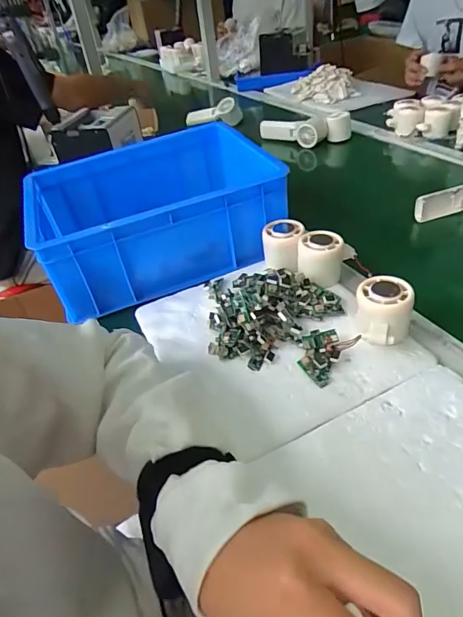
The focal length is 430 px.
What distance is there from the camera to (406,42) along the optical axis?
4.512 ft

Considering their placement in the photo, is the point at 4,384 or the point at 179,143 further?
the point at 179,143

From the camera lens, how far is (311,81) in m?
1.32

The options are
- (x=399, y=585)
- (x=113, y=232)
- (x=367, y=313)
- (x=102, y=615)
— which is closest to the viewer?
(x=399, y=585)

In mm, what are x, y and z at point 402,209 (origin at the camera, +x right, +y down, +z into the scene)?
(405, -235, 1017)

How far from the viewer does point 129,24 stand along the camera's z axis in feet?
7.87

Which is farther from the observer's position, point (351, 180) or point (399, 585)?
point (351, 180)

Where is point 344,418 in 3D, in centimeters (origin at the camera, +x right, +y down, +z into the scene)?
(10.5, 10.2, 39.7)

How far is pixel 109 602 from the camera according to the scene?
32.8cm

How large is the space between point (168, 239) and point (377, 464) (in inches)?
13.98

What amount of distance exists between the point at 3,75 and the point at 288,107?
2.539 feet

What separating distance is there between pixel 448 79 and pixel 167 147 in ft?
2.95

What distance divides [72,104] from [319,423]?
1.06m

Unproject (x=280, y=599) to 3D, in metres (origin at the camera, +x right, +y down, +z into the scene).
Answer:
(0.022, 0.132, 0.194)

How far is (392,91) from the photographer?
1220 mm

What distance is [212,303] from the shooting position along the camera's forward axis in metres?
0.55

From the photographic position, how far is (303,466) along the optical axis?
0.37 m

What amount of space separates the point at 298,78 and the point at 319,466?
1.36 metres

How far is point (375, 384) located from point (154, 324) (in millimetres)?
269

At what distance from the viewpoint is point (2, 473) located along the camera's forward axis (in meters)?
0.26

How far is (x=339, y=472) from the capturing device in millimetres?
359

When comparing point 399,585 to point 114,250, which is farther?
point 114,250

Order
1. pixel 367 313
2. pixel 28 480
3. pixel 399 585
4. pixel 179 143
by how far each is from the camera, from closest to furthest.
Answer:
pixel 399 585 < pixel 28 480 < pixel 367 313 < pixel 179 143
